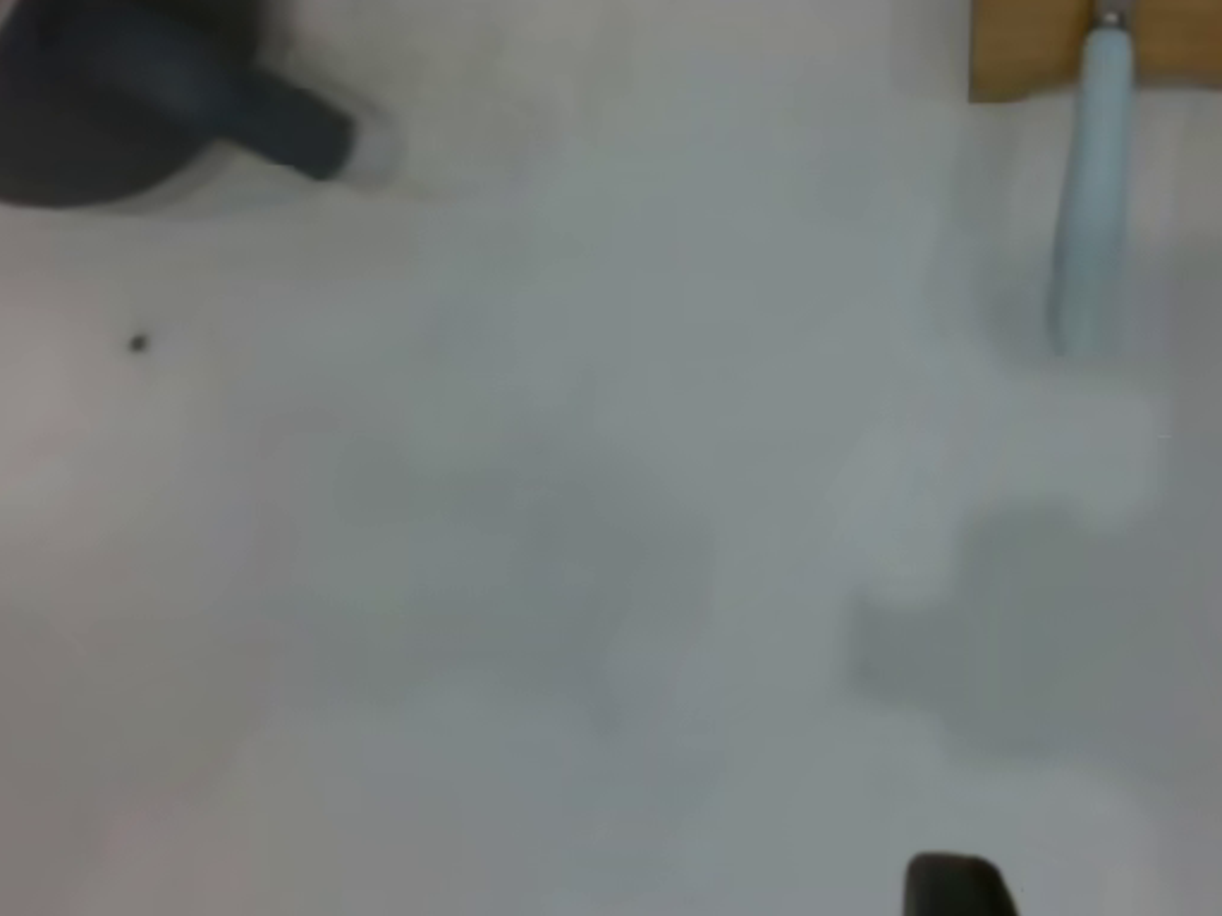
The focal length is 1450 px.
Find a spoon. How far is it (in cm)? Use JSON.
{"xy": [1094, 187], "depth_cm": 30.0}
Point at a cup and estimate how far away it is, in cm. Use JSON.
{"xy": [68, 118], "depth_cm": 29.1}
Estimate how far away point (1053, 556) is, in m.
0.340
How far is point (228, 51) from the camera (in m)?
0.303
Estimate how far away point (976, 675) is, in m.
0.345
